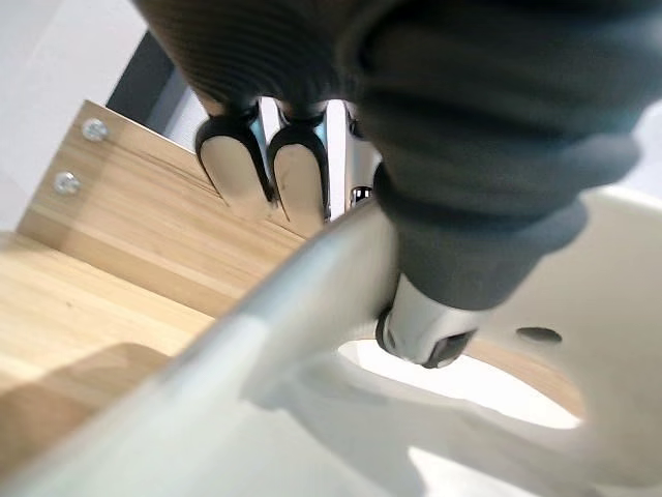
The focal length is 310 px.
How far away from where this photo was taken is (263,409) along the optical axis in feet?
0.296

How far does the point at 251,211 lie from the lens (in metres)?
0.106

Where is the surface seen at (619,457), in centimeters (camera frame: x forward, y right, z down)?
(14.5, 13.1, 9.4)

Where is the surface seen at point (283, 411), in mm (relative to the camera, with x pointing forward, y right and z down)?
(95, -17, 47)

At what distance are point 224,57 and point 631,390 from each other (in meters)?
0.187

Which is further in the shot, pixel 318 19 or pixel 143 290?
pixel 143 290

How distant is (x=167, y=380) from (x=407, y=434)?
89 millimetres

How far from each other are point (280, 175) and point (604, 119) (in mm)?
71

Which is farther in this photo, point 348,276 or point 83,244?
point 83,244

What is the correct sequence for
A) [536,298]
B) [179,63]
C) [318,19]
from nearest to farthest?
[318,19]
[179,63]
[536,298]

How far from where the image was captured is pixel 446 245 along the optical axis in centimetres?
6.2

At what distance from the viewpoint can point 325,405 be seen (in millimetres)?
107

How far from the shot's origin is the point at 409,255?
0.238ft

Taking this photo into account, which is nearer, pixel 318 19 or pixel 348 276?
pixel 318 19

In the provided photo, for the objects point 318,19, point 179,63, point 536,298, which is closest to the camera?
point 318,19

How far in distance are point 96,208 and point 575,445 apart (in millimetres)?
232

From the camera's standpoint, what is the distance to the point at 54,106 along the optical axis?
0.414 feet

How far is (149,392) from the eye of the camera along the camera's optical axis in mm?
67

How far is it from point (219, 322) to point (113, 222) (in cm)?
7.4

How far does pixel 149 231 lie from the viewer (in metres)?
0.121

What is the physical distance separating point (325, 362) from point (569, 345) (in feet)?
0.321

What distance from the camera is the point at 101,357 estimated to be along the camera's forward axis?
0.288 ft

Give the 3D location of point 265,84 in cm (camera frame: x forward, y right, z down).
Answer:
(6.8, -1.6, -3.8)
